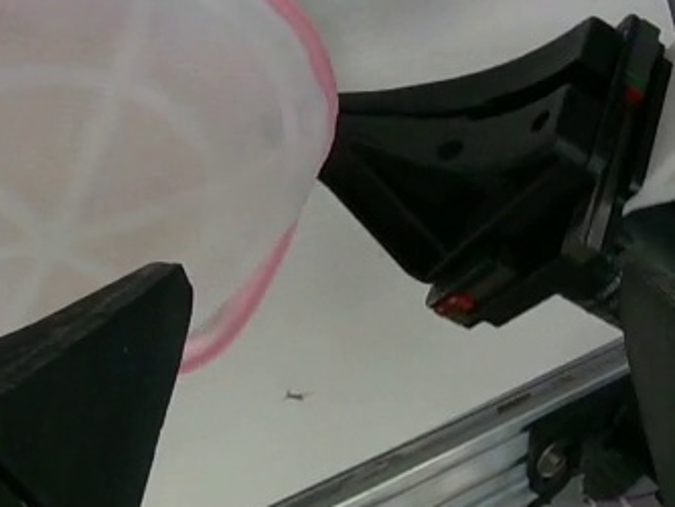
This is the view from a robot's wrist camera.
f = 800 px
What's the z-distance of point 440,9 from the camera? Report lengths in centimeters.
about 38.6 centimeters
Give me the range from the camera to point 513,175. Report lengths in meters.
about 0.216 meters
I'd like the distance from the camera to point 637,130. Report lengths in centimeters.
about 20.8 centimeters
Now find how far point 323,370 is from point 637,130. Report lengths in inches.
about 11.1 inches
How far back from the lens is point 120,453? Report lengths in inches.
about 4.9 inches
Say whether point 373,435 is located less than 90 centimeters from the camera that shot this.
yes
